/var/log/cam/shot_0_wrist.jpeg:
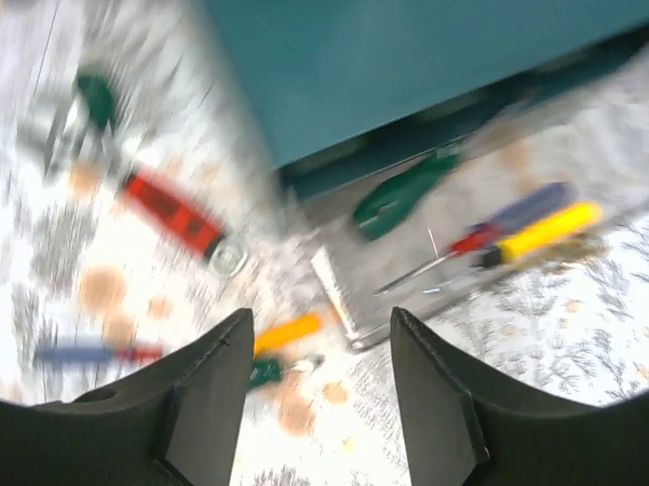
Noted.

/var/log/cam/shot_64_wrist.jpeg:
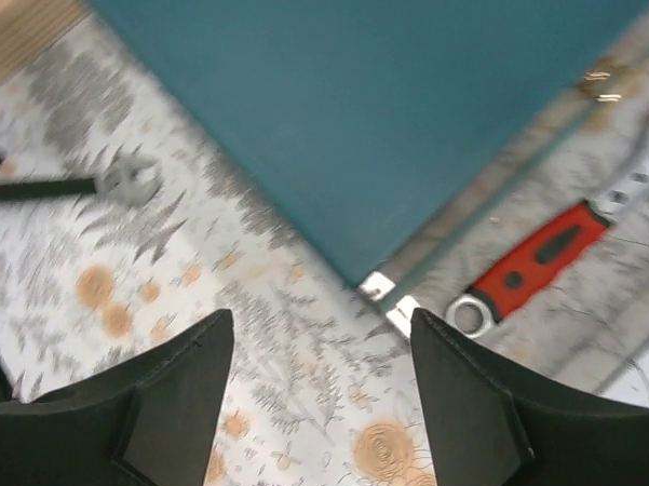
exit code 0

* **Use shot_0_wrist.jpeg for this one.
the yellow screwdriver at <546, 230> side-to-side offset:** right by 0.16 meters
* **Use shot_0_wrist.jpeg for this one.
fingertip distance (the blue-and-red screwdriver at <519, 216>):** 0.22 meters
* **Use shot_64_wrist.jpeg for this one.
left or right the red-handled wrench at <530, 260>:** right
